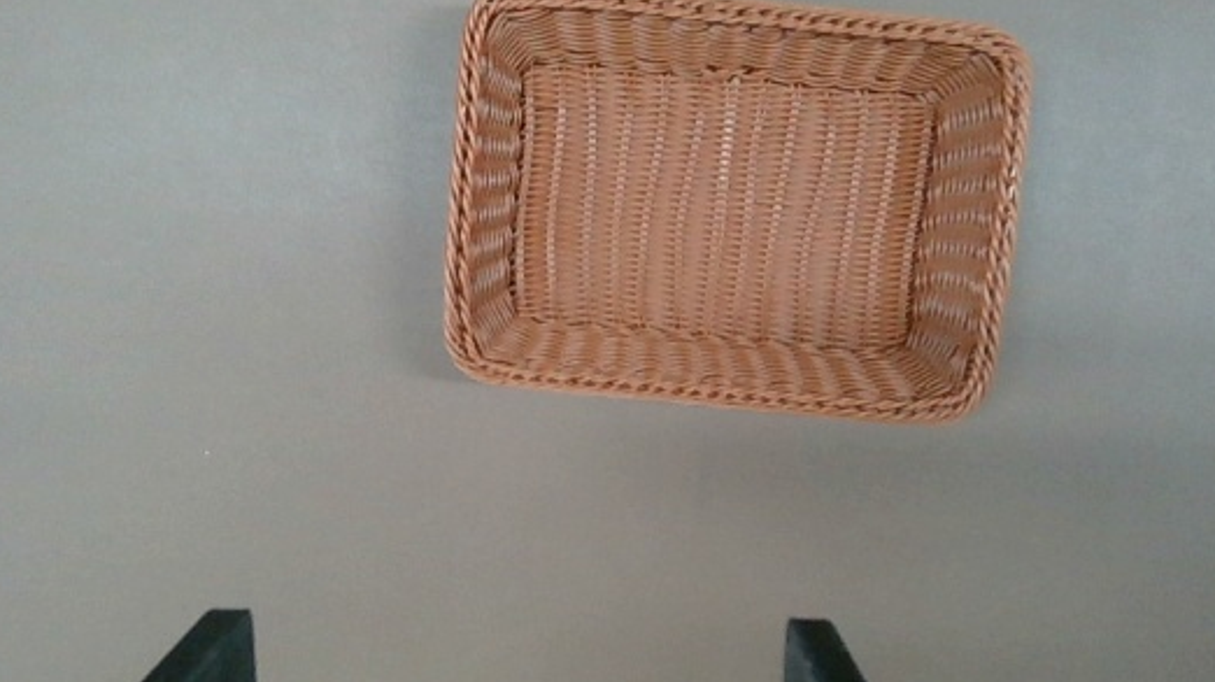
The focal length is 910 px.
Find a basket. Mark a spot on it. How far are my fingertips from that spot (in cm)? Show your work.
Where the fingertips would meet: at (521, 667), depth: about 16.4 cm
Basket: at (734, 201), depth: about 60.8 cm
Ahead = object depth - fingertip depth = 60.8 - 16.4 = 44.4 cm
Right of the fingertips: about 11.6 cm
Down from the fingertips: about -14.7 cm
Total distance = sqrt(ahead^2 + right^2 + down^2) = sqrt(44.4^2 + 11.6^2 + (-14.7)^2) = 48.2 cm
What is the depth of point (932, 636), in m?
0.65
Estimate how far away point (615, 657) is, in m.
0.65
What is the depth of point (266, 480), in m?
0.64
